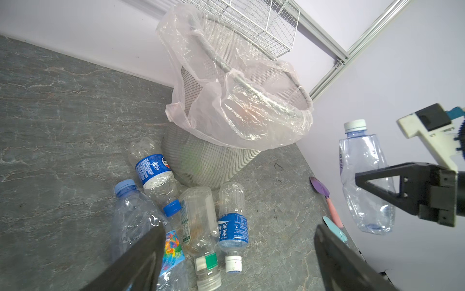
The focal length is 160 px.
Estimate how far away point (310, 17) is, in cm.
56.8
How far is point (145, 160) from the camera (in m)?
0.316
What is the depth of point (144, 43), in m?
0.499
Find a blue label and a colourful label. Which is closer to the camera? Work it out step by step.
Blue label: at (233, 226), depth ≈ 32.2 cm
Colourful label: at (173, 257), depth ≈ 25.2 cm
Compare the depths: 25.2 < 32.2
Answer: colourful label
